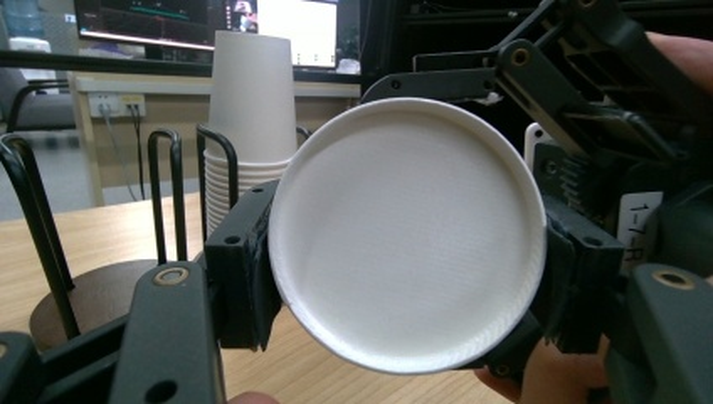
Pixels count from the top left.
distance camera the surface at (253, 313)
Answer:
0.076 m
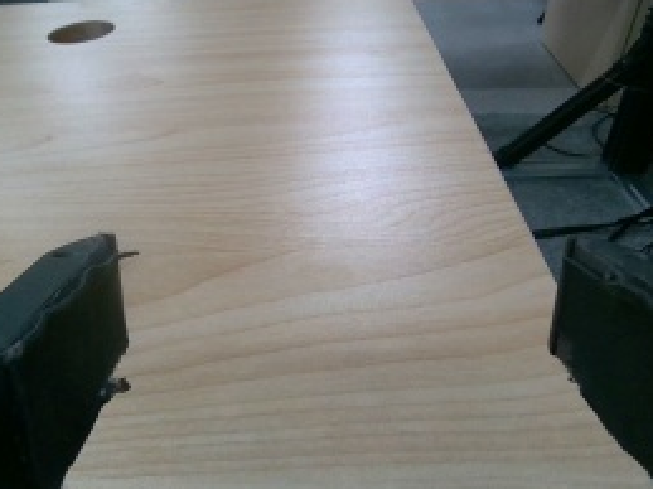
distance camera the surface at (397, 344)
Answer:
0.170 m
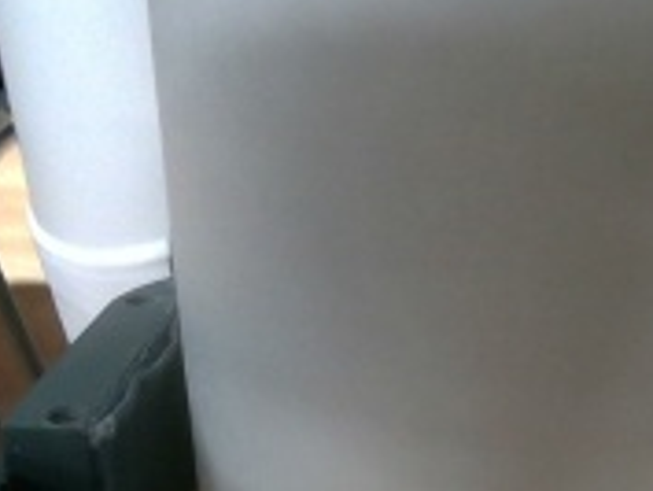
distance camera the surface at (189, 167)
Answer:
0.061 m
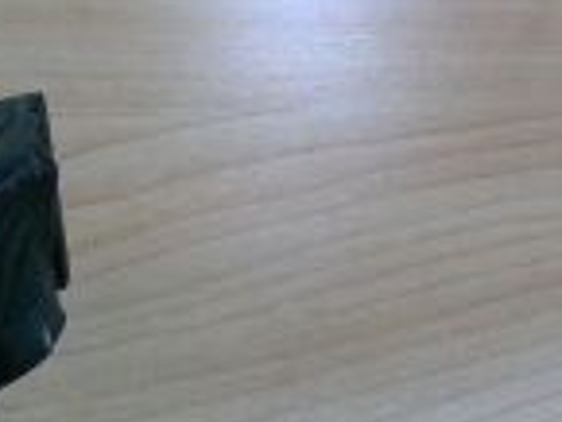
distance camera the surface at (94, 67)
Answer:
0.190 m
